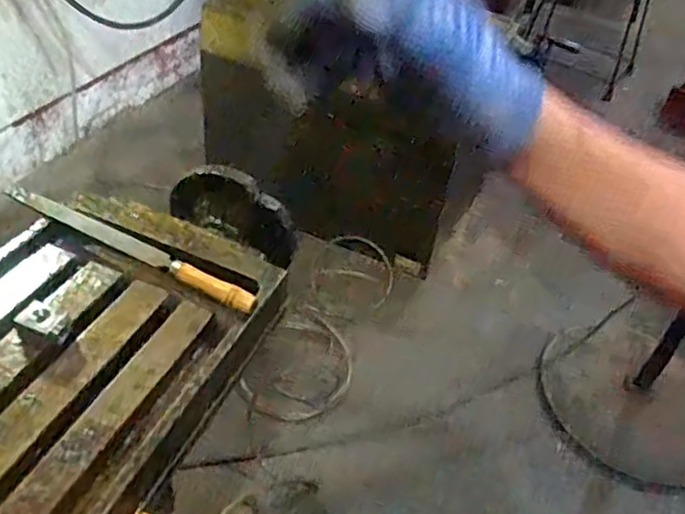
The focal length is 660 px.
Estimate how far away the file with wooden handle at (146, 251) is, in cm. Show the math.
Opposite edges: (10, 187), (254, 307)
Physical size ~ 24.9 cm
Apparent size = sqrt((254 - 10)**2 + (307 - 187)**2) = 272 px
Distance from the camera = focal length * physical size / apparent size = 660 * 24.9 / 272 = 60.4 cm
